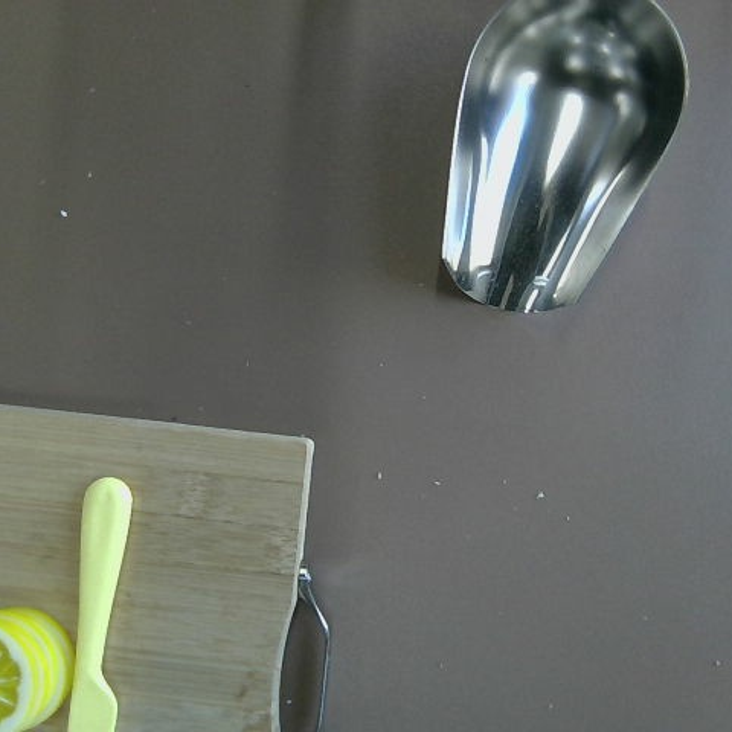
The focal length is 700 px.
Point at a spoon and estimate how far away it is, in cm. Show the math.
Location: (574, 95)
Endpoints: (454, 136), (655, 166)
Size in pixels = √((655 - 454)² + (166 - 136)²) = 203 px
Actual size ≈ 9.1 cm
Depth = focal length · actual size / size in pixels = 700 · 9.1 / 203 = 31.4 cm
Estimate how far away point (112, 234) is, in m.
0.35
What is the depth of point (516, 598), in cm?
35.2
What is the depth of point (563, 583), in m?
0.35
